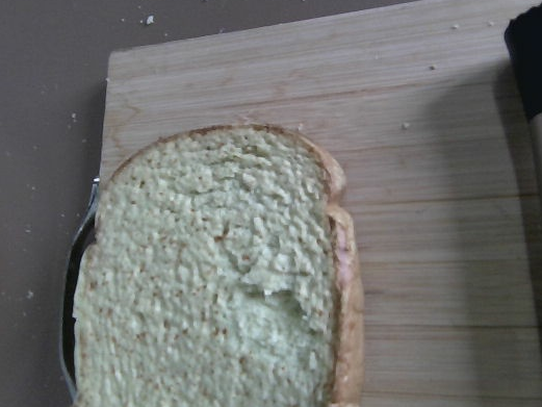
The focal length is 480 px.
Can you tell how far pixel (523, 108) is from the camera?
16.3 cm.
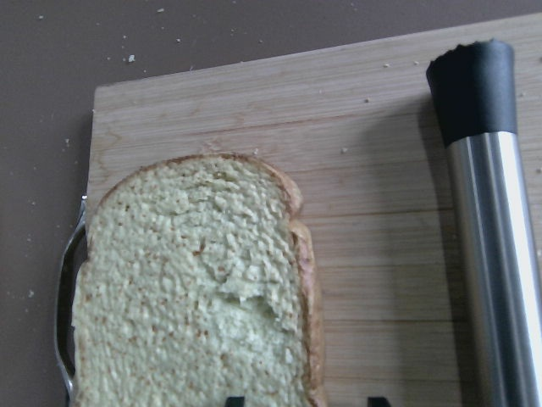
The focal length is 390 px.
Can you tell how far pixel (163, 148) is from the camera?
20.8 cm.
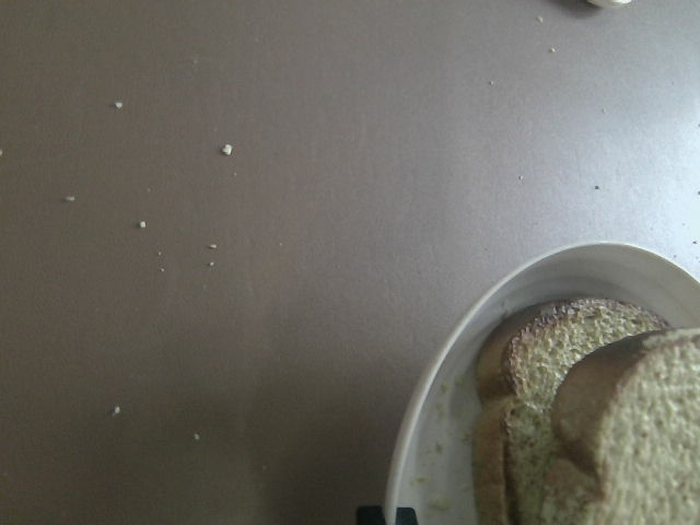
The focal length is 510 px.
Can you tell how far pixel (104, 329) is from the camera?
16.8 cm.
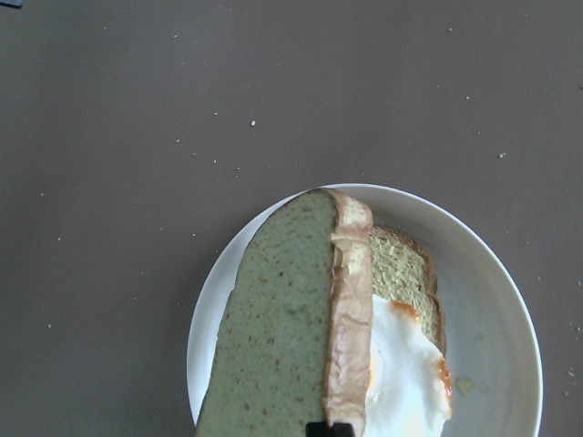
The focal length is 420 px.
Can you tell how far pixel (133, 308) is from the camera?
34.2 cm.
